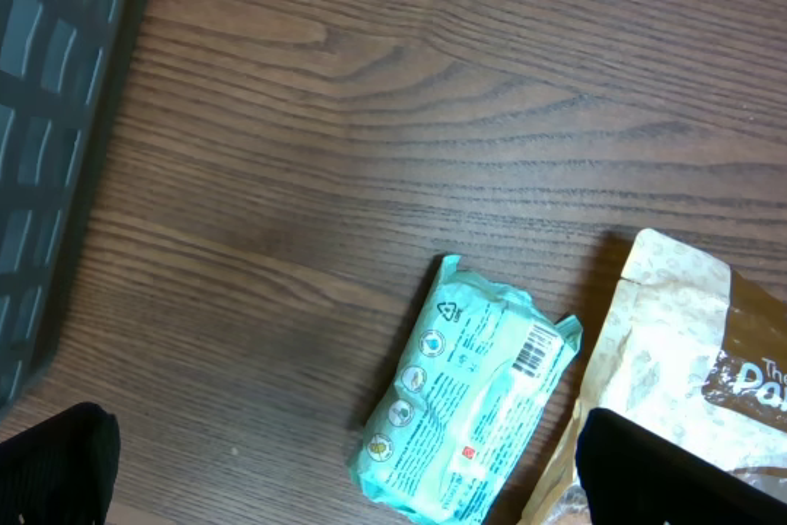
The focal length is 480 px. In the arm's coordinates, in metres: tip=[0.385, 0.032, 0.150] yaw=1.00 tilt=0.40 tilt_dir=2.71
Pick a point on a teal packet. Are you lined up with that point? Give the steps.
Teal packet: at (451, 425)
Going straight down, the gripper lands at: (356, 310)
Offset right in the picture: about 0.047 m
Offset up in the picture: about -0.051 m
Picture right, in the arm's axes = (cos(yaw), sin(yaw)) = (cos(1.00), sin(1.00)) = (0.540, 0.841)
Picture up, in the arm's axes = (-sin(yaw), cos(yaw)) = (-0.841, 0.540)
Move = offset right * picture right + offset up * picture up = 0.047 * (0.540, 0.841) + (-0.051) * (-0.841, 0.540) = (0.068, 0.012) m
New position = tip + move = (0.385, 0.032) + (0.068, 0.012) = (0.453, 0.044) m
Distance to move = sqrt(0.068^2 + 0.012^2) = 0.069 m
Lined up (within 0.02 m)? 0.069 >= 0.02, so no
